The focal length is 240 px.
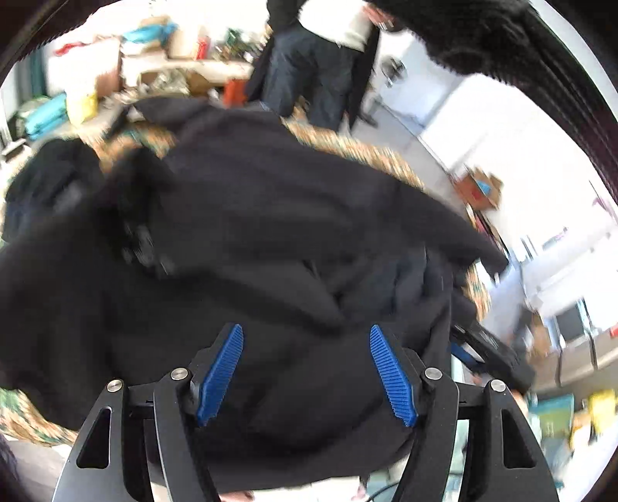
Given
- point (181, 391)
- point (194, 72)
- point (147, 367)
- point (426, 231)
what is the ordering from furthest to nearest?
point (194, 72)
point (426, 231)
point (147, 367)
point (181, 391)

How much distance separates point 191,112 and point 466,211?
2974 millimetres

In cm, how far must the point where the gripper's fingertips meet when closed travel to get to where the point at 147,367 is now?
14.0

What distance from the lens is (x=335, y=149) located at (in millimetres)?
498

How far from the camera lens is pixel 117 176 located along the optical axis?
0.159m

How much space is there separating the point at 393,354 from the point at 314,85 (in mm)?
957

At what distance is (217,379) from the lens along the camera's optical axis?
82 mm

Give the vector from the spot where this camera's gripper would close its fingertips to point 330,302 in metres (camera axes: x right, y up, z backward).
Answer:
(0.025, -0.010, -0.129)

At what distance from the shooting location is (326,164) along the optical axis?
0.338 metres

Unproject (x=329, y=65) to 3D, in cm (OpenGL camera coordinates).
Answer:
(7.5, 68.3, -62.0)

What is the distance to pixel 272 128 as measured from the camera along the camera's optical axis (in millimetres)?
342

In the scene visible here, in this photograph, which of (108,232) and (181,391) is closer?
(181,391)

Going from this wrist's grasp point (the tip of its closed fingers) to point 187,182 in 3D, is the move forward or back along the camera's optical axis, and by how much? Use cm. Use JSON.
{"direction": "forward", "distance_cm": 9.3}

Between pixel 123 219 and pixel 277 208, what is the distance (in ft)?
0.606

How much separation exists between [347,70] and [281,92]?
0.877ft

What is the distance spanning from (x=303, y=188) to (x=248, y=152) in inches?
3.84

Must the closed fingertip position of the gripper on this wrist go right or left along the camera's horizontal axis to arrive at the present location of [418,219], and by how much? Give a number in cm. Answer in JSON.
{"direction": "right", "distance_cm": 19.0}

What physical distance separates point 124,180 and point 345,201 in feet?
0.947

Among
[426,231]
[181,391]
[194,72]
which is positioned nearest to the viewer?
[181,391]

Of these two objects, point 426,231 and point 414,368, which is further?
point 426,231

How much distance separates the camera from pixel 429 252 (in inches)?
14.17

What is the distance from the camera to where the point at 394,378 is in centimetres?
8.8

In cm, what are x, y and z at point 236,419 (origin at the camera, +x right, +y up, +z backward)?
(-5.8, -12.8, -15.7)

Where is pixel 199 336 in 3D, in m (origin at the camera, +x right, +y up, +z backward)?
(-0.092, -0.064, -0.184)

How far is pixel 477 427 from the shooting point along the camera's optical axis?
2.34 inches

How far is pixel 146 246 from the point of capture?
0.649 ft

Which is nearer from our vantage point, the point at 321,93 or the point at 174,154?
the point at 174,154
